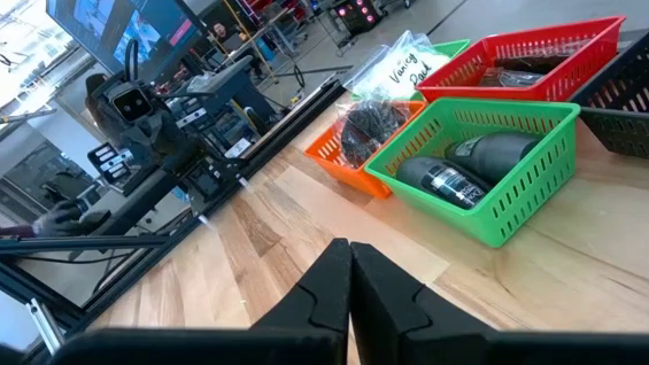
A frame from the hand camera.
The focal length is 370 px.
> How much more distant than pixel (394, 293) is pixel (599, 178) (cm)?
20.3 centimetres
> How much deeper does pixel (1, 16) sit in the image than pixel (627, 164) (cm)?
356.6 centimetres
> Which is further into the scene, pixel (325, 225) or pixel (511, 239)?
pixel (325, 225)
> Distance between pixel (561, 53) and pixel (394, 293) please
[cm]
37.2 centimetres
